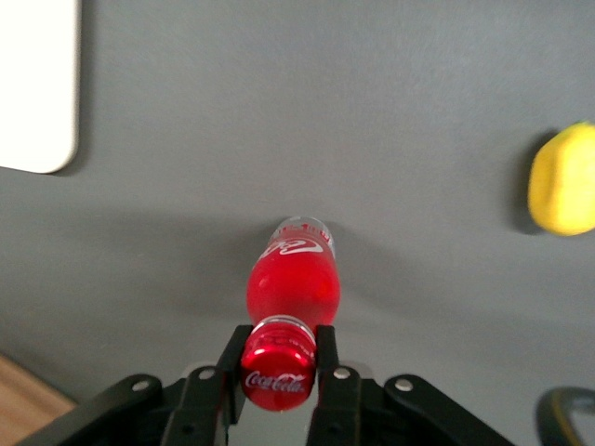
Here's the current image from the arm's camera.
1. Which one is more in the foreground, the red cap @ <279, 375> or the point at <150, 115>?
The red cap @ <279, 375>
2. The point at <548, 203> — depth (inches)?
10.9 inches
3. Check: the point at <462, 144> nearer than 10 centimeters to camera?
No
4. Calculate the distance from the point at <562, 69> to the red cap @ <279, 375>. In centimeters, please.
33.0 centimeters
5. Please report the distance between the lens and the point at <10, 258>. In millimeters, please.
356 millimeters
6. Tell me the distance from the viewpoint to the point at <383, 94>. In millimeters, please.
302 millimeters
